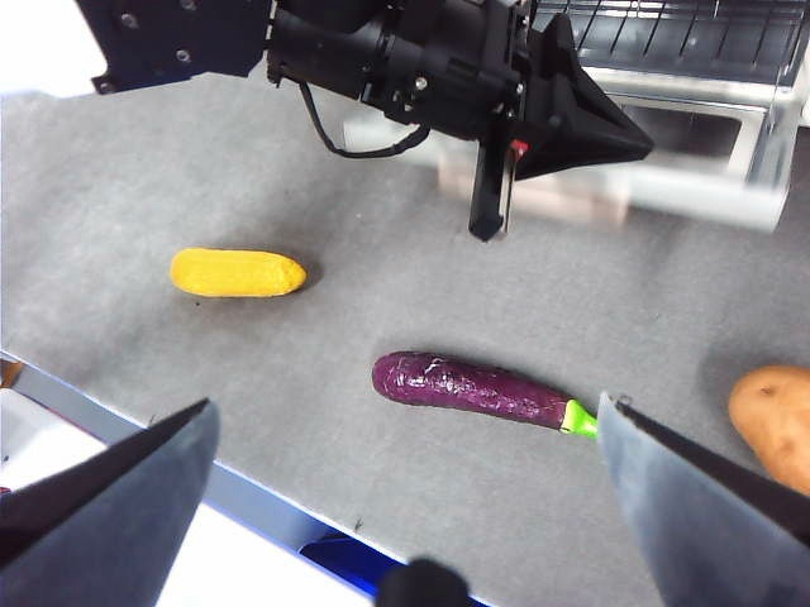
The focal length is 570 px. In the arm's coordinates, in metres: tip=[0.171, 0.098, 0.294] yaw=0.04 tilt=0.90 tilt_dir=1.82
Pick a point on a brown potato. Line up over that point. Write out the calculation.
Brown potato: at (768, 401)
Where the gripper would land: (520, 545)
Error right in the image: about 0.150 m
Error up in the image: about 0.066 m
Image right, in the arm's axes = (cos(yaw), sin(yaw)) = (cos(0.04), sin(0.04)) = (0.999, 0.040)
Image up, in the arm's axes = (-sin(yaw), cos(yaw)) = (-0.040, 0.999)
Move = error right * image right + error up * image up = 0.150 * (0.999, 0.040) + 0.066 * (-0.040, 0.999) = (0.147, 0.072) m
Target = tip + move = (0.171, 0.098) + (0.147, 0.072) = (0.318, 0.170) m
Distance to move = sqrt(0.147^2 + 0.072^2) = 0.164 m
Lined up before moving (within 0.02 m)? 0.164 >= 0.02, so no
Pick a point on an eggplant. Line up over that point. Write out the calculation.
Eggplant: at (411, 378)
Where the gripper would land: (520, 545)
Error right in the image: about -0.064 m
Error up in the image: about 0.106 m
Image right, in the arm's axes = (cos(yaw), sin(yaw)) = (cos(0.04), sin(0.04)) = (0.999, 0.040)
Image up, in the arm's axes = (-sin(yaw), cos(yaw)) = (-0.040, 0.999)
Move = error right * image right + error up * image up = -0.064 * (0.999, 0.040) + 0.106 * (-0.040, 0.999) = (-0.068, 0.103) m
Target = tip + move = (0.171, 0.098) + (-0.068, 0.103) = (0.103, 0.201) m
Distance to move = sqrt((-0.068)^2 + 0.103^2) = 0.123 m
Lined up before moving (within 0.02 m)? 0.123 >= 0.02, so no
